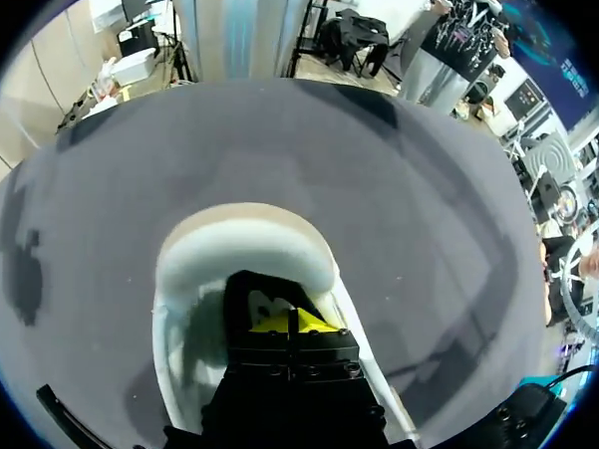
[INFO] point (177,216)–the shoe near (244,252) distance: 0.12 metres
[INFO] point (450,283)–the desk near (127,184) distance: 0.36 metres
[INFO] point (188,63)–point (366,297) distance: 0.76 metres
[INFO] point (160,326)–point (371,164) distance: 0.23 metres
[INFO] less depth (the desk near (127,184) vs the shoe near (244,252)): the shoe
